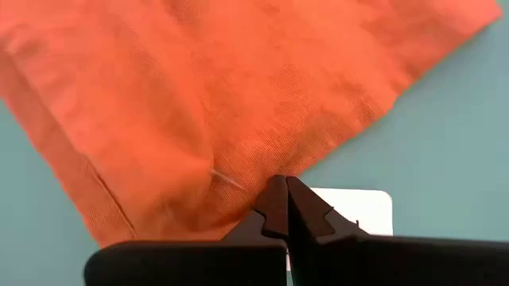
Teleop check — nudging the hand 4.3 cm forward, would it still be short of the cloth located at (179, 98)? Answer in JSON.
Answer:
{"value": false}
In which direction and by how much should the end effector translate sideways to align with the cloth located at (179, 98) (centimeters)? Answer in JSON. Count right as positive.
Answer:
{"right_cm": -4.8}
